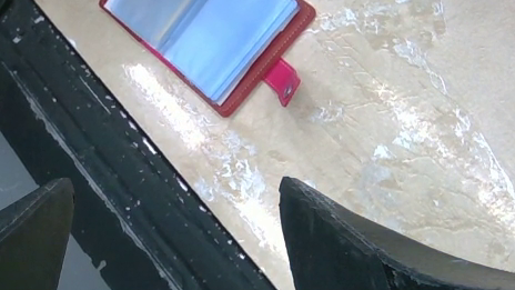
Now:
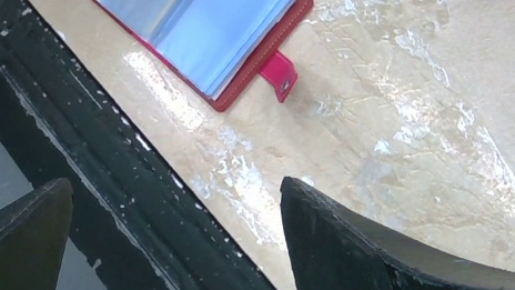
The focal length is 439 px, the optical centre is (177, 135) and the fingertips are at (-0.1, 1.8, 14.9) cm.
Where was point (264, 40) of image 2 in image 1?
[268, 48]
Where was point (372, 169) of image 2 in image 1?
[372, 173]
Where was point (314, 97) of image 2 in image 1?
[316, 103]
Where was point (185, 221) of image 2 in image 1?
[190, 223]
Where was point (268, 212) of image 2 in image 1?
[270, 215]
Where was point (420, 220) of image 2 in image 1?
[418, 223]
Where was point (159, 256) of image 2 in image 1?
[163, 257]
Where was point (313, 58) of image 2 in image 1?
[315, 65]
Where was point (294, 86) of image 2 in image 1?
[296, 92]
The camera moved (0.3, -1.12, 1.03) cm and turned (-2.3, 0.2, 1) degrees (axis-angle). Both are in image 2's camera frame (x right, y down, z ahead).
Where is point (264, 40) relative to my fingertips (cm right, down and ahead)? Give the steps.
In image 1: (268, 48)
Lens distortion: small
Without the rotation = (268, 48) rotated by (2.3, -0.2, -1) degrees = (266, 28)
Disparity in y = 28 - 40 = -12 px
Pixels from centre = 28 - 135 = -107 px
Depth = (focal length * move down - pixels from centre * move ahead) / disparity = (439 * (-1.12) - (-107) * 1.03) / (-12) = (-491.68 - (-110.21)) / (-12) = -381.47 / (-12) = 31.8 cm
Right of the camera = (x - centre x) * depth / focal length = (264 - 177) * 31.8 / 439 = 6.3 cm
Down from the camera = (y - centre y) * depth / focal length = (40 - 135) * 31.8 / 439 = -6.9 cm
Offset = (right, down, depth) - fingertips = (6.3, -6.9, 31.8) - (-0.1, 1.8, 14.9) = (6.4, -8.7, 16.9) cm
Would closing now pinch that exact spot? no
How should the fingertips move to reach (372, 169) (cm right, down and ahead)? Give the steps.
In image 1: (372, 173)
Lens distortion: small
Without the rotation = (372, 173) rotated by (2.3, -0.2, -1) degrees = (370, 152)
Disparity in y = 152 - 169 = -17 px
Pixels from centre = 152 - 135 = 17 px
Depth = (focal length * move down - pixels from centre * move ahead) / disparity = (439 * (-1.12) - 17 * 1.03) / (-17) = (-491.68 - 17.51) / (-17) = -509.19 / (-17) = 30.0 cm
Right of the camera = (x - centre x) * depth / focal length = (372 - 177) * 30.0 / 439 = 13.3 cm
Down from the camera = (y - centre y) * depth / focal length = (169 - 135) * 30.0 / 439 = 2.3 cm
Offset = (right, down, depth) - fingertips = (13.3, 2.3, 30.0) - (-0.1, 1.8, 14.9) = (13.4, 0.5, 15.1) cm
Would closing now pinch that exact spot? no
